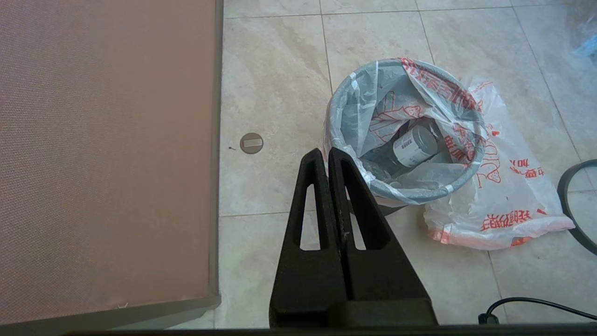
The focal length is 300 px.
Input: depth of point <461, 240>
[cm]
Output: 58.1
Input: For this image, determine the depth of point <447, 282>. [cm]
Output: 67.0
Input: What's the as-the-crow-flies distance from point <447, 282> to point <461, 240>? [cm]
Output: 14.4
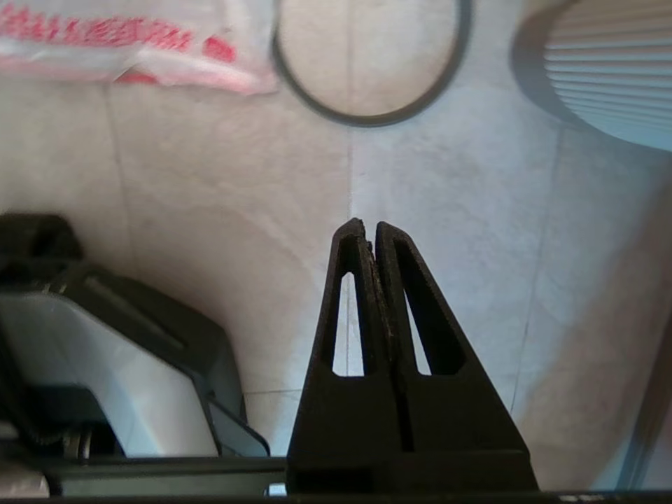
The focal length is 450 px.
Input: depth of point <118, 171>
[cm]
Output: 59.5
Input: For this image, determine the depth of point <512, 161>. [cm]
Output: 65.6
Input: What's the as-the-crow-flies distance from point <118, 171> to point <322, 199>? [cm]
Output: 27.5
